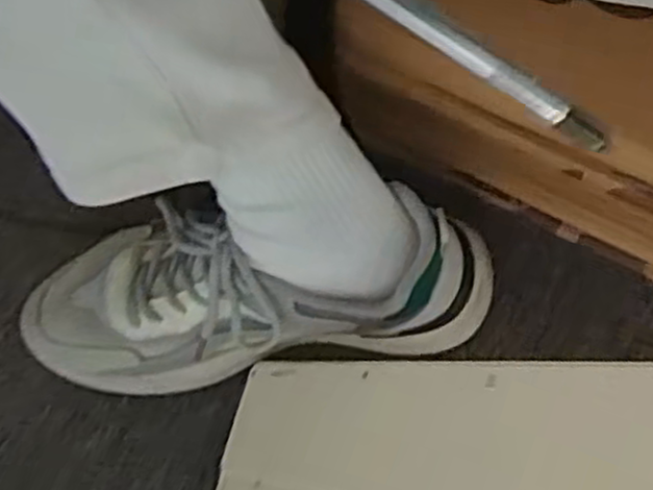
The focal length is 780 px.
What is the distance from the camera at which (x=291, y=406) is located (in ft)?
1.52

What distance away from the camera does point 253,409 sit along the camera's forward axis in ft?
1.60

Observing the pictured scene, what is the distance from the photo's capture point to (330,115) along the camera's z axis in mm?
392

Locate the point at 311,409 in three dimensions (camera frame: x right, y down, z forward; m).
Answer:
(-0.005, 0.088, 0.446)

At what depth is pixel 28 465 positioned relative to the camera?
52.0 cm

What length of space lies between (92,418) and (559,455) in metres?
0.32

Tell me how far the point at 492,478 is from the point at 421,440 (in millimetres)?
47

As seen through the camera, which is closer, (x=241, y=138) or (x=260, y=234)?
(x=241, y=138)

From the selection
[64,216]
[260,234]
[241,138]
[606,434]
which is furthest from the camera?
[64,216]

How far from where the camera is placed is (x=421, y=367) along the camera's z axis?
0.38 m

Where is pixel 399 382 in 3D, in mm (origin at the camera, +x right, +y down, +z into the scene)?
(38, 66, 393)

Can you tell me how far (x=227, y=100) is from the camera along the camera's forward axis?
1.176 feet

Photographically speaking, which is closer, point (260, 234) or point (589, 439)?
point (589, 439)

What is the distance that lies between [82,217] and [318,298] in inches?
9.76

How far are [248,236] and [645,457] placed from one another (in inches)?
8.72

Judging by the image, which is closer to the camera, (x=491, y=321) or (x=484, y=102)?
(x=484, y=102)

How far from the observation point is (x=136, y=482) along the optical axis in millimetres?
509

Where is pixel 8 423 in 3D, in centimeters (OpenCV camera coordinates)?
(-19.2, 10.7, 53.3)

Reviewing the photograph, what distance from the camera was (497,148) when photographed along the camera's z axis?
458 mm

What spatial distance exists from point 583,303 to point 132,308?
0.899 ft

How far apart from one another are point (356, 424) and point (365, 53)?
0.20 metres

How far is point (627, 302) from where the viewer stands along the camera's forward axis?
0.49 meters

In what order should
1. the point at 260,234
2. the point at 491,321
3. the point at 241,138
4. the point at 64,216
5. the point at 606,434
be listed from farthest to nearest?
the point at 64,216, the point at 491,321, the point at 260,234, the point at 241,138, the point at 606,434
